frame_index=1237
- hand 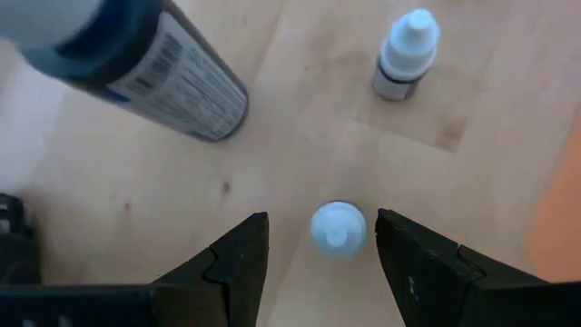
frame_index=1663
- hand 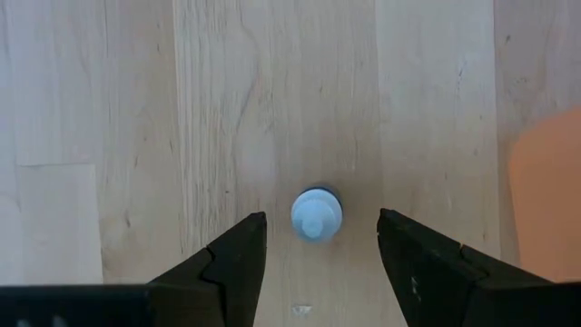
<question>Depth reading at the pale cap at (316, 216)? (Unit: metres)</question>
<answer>I'd say 0.089 m.</answer>
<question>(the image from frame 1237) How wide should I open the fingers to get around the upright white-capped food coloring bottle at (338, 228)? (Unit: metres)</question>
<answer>About 0.017 m, judging by the image.</answer>
